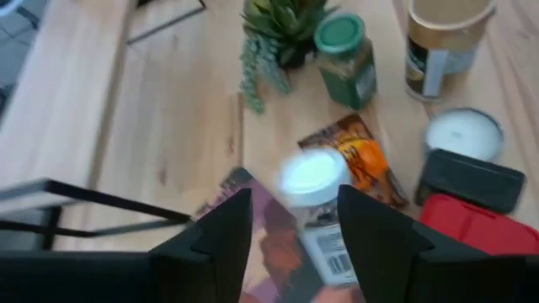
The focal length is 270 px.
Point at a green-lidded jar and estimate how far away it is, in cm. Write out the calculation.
Position in the image: (345, 61)
Endpoints: (318, 65), (373, 59)
Apparent span = √((373 − 318)² + (65 − 59)²) = 55 px
Physical span ≈ 5.3 cm
Depth = focal length × physical span ÷ apparent span = 270 × 5.3 ÷ 55 = 26.0 cm
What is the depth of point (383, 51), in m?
0.338
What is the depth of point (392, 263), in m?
0.066
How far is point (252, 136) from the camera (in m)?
0.373
